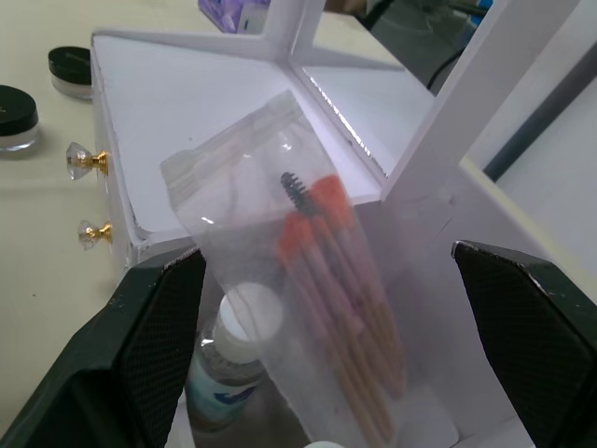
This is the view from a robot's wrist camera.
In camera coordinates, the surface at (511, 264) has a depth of 3in.
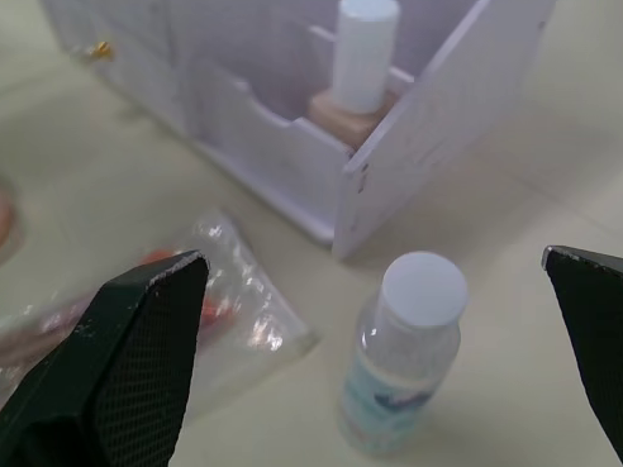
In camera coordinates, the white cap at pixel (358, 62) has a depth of 8in.
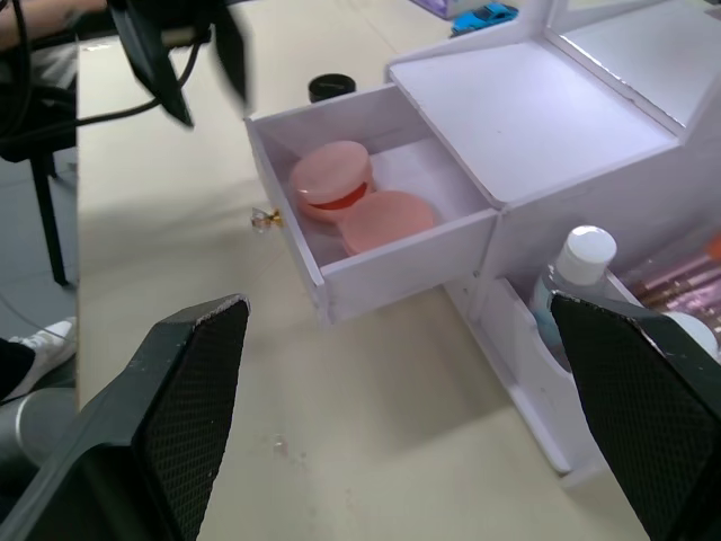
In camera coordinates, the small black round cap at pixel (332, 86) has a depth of 19in.
